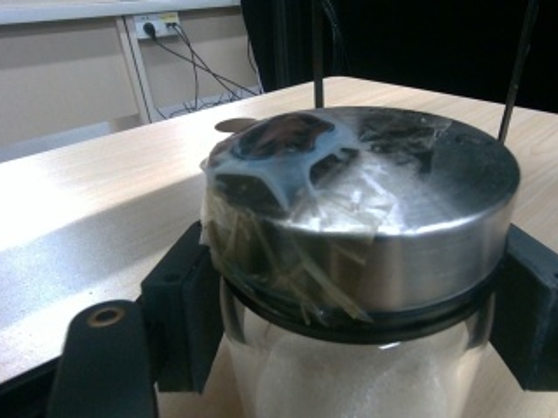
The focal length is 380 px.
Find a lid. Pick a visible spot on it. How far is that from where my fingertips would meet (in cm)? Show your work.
Where the fingertips would meet: at (347, 234), depth: about 11.4 cm
Lid: at (360, 194), depth: about 6.3 cm
Ahead = object depth - fingertip depth = 6.3 - 11.4 = -5.1 cm
Right of the fingertips: about -0.2 cm
Down from the fingertips: about -1.0 cm
Straight-line distance = sqrt(ahead^2 + right^2 + down^2) = sqrt((-5.1)^2 + (-0.2)^2 + (-1.0)^2) = 5.2 cm
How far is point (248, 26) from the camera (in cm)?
155.7
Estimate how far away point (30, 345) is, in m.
0.183
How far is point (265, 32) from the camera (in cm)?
149.5
